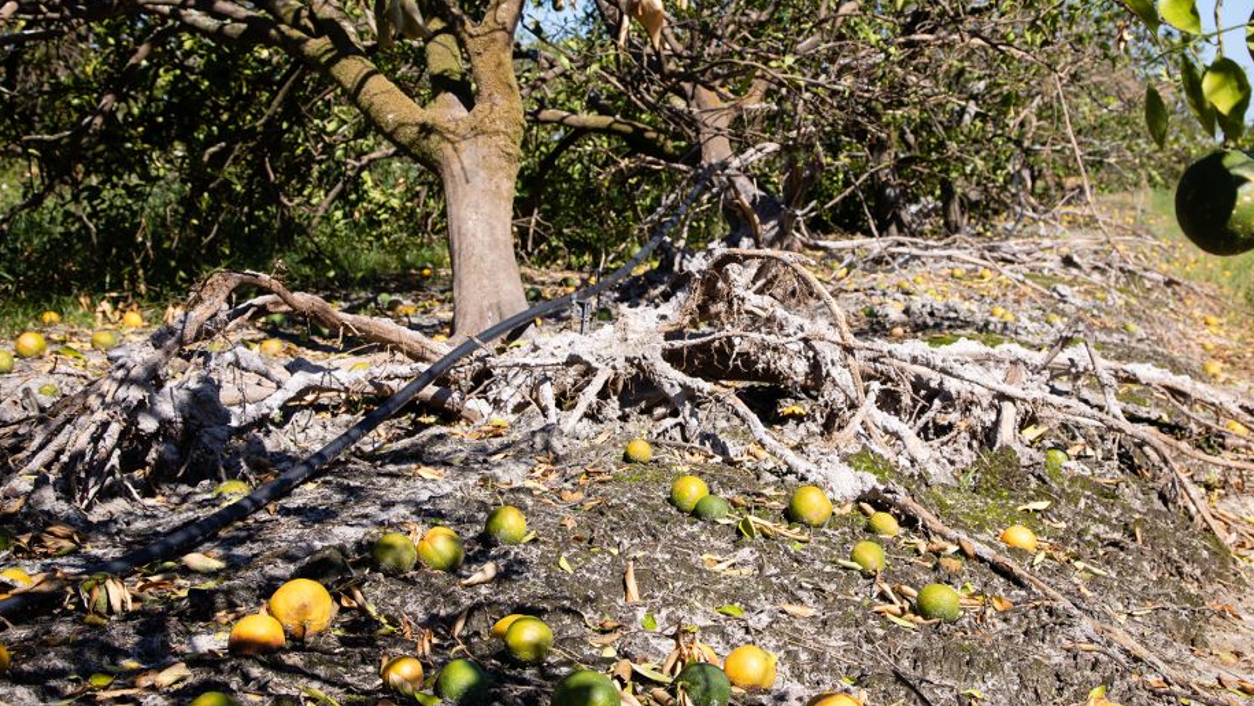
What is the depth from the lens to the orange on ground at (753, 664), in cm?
235.5
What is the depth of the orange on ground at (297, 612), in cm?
233.8
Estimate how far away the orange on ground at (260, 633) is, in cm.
222.3
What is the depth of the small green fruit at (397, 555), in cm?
263.1
